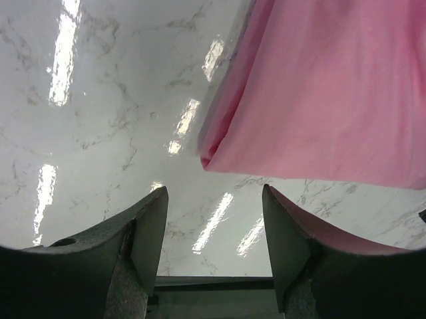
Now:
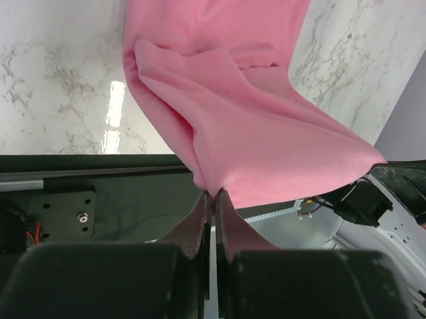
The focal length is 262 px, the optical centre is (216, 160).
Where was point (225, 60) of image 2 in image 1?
hidden
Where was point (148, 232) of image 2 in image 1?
out of view
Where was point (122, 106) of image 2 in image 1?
[206, 245]
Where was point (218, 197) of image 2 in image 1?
on the gripper
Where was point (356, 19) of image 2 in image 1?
out of view
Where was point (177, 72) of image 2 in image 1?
hidden
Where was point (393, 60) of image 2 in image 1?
out of view
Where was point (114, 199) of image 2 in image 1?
[172, 307]
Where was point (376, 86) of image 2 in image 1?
out of view
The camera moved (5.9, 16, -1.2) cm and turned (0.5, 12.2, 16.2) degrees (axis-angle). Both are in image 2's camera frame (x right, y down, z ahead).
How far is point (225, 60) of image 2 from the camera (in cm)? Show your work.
Same point in image 1: hidden, so can't triangulate
Depth by eye ~ 28.0 cm
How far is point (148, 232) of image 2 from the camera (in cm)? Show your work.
Same point in image 1: out of view, so can't triangulate
Depth by eye ~ 38.6 cm
